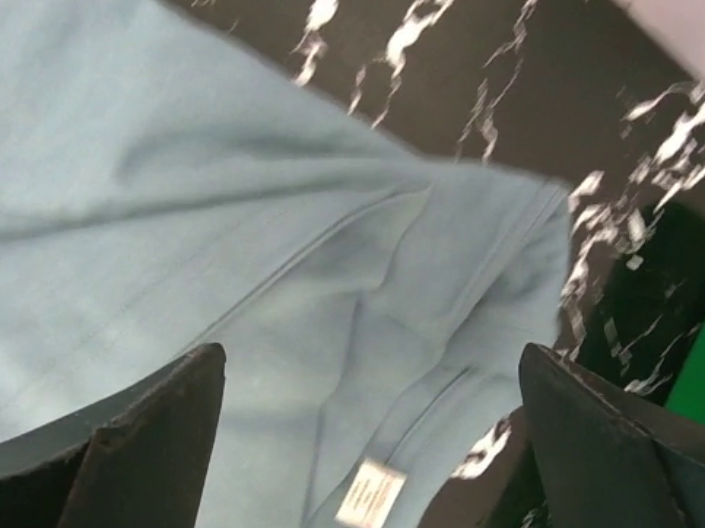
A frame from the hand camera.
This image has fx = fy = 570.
**Which one is less deep in the scene, the point at (561, 165) or the point at (82, 5)?**
The point at (82, 5).

**Work out how much farther the point at (549, 72) lies from the camera than the point at (568, 449) does.**
0.138 metres.

**What's the camera depth reading for the point at (116, 385)?**
0.217 metres.

